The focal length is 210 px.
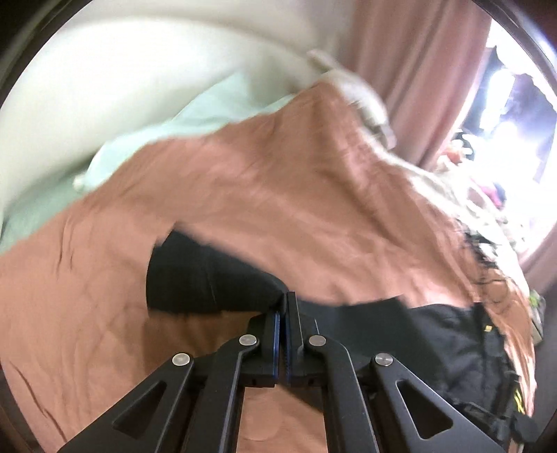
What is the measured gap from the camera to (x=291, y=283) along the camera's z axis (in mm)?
331

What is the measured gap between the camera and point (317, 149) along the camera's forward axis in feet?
1.796

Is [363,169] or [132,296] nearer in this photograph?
[132,296]

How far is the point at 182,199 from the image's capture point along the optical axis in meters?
0.345

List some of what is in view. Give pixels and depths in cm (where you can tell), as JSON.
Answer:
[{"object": "bright window", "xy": [515, 104]}, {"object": "bedspread", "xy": [261, 181]}, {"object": "pink curtain", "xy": [417, 70]}, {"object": "black sleeve", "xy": [202, 275]}, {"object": "pale green sheet", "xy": [115, 156], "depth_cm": 34.4}]

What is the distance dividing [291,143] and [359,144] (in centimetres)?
21.6

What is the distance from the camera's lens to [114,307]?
0.680 feet

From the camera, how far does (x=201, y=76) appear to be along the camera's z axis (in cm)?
46.7

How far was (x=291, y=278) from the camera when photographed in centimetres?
33.7

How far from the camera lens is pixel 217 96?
521 millimetres

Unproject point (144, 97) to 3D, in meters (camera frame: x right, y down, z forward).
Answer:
(-0.341, -0.364, 0.370)

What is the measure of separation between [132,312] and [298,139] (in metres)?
0.562

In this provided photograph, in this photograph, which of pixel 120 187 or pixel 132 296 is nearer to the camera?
pixel 132 296

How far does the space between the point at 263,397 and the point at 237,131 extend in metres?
0.589

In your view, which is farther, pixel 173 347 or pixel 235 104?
pixel 235 104

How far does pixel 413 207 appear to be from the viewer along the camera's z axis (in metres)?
0.528

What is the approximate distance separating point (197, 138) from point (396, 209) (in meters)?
0.543

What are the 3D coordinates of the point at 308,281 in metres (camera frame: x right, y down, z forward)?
(0.048, 0.065, 0.344)
